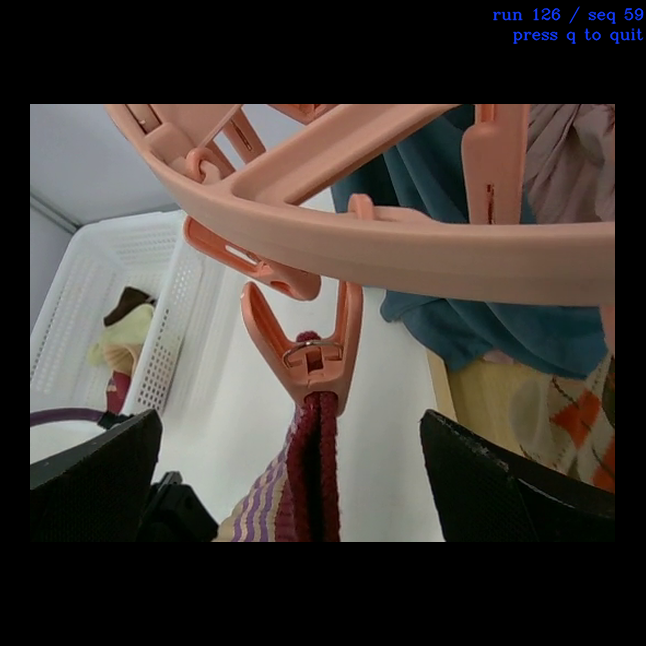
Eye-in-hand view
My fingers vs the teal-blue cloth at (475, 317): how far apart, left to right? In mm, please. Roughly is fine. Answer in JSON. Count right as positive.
{"right_mm": 181}
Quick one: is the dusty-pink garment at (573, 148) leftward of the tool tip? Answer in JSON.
{"estimate": false}
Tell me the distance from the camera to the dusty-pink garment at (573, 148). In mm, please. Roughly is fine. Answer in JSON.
{"estimate_mm": 322}
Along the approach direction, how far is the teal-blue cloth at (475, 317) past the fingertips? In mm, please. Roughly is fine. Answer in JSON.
{"estimate_mm": 227}
